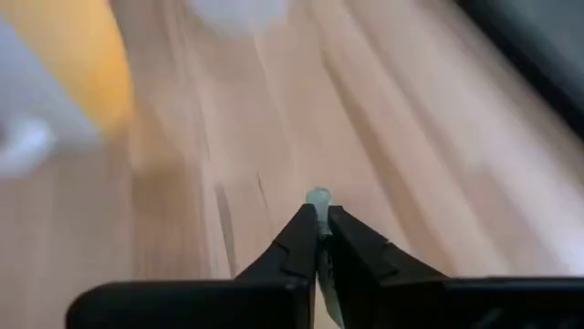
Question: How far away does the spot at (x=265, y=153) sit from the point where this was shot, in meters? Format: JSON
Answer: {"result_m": 0.196}

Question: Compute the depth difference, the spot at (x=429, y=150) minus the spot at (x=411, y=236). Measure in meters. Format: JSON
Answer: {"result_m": 0.035}

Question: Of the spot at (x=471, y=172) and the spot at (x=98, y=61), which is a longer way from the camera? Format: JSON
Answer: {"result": "spot at (x=471, y=172)"}

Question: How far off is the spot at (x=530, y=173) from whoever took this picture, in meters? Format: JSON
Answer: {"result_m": 0.202}

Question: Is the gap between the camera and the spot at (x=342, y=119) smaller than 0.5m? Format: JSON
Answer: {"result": true}

